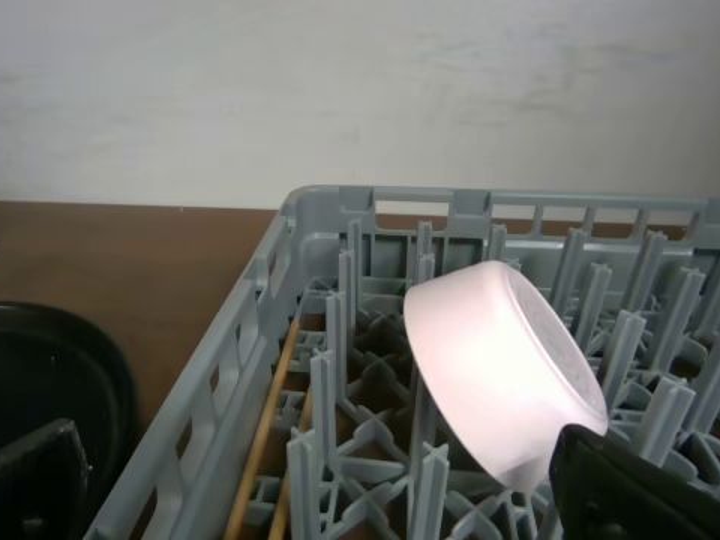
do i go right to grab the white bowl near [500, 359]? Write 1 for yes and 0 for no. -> 1
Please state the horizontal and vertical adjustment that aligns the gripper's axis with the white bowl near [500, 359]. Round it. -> Shift 3in to the right and 2in down.
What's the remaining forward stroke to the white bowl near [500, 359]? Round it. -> It's 4in.
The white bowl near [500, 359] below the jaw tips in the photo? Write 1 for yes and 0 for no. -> 0.
